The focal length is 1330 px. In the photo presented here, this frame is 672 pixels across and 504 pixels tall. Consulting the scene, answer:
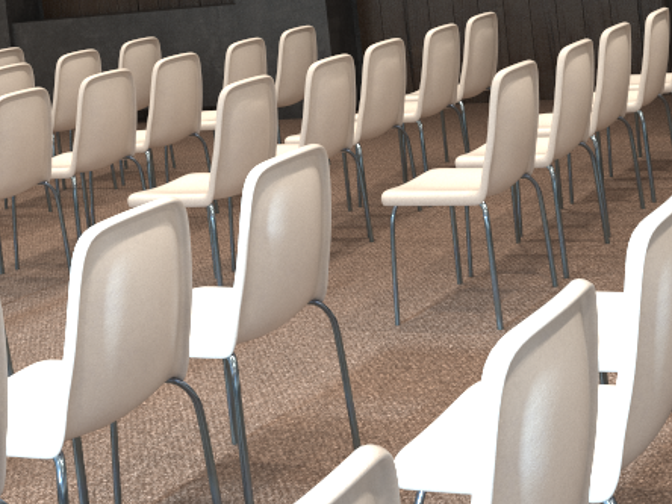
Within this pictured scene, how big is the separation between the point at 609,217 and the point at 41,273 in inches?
105

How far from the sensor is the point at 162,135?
23.0ft

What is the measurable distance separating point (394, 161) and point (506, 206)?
1.74 meters

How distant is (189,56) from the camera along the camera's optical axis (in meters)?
7.06

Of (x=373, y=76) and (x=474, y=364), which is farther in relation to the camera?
(x=373, y=76)

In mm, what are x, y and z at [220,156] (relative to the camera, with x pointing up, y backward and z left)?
(373, -5320, 453)

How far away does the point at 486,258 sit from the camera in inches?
226

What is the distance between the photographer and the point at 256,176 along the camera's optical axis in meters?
3.33

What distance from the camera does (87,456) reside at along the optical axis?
13.8 ft

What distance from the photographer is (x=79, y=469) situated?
11.7ft

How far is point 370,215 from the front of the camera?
6.86 metres

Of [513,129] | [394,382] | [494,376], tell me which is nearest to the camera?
[494,376]

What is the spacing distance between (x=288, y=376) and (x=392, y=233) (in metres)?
0.65

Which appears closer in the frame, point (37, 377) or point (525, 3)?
point (37, 377)

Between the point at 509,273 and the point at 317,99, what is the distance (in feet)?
3.69

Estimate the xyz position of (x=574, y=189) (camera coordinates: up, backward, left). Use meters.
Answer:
(0.30, -6.82, -1.21)

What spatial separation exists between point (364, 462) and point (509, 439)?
41 cm

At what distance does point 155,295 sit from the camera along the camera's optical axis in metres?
3.02

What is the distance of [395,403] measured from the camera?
13.9 ft

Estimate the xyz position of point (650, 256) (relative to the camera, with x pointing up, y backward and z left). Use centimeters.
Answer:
(-1, -230, -54)

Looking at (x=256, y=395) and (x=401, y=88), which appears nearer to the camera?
(x=256, y=395)

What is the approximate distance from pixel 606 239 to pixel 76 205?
2.47m

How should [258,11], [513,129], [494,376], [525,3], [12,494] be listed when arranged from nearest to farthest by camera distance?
[494,376], [12,494], [513,129], [525,3], [258,11]
